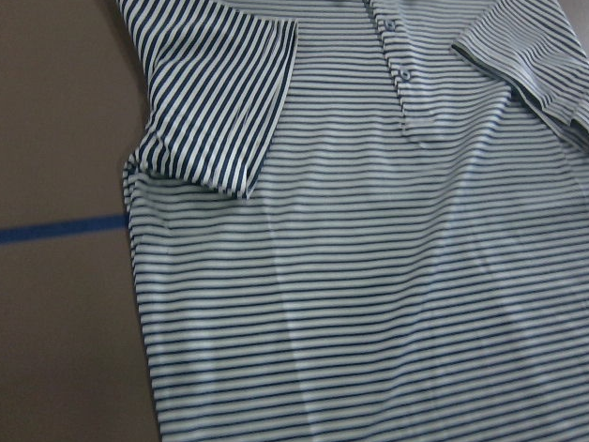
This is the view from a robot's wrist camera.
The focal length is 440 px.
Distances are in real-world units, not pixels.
* **pixel <96, 431> ↔ pixel <3, 114> distance:** 207 millimeters
* **lens-to-pixel <67, 112> distance:** 293 millimeters
* **pixel <255, 331> z-depth:** 268 millimeters
* **pixel <365, 161> distance from viewpoint:** 333 millimeters
* **depth diff pixel <3, 114> - pixel <96, 431>:** 47 millimeters
* **3D dist pixel <67, 112> to pixel <255, 331>:** 193 millimeters
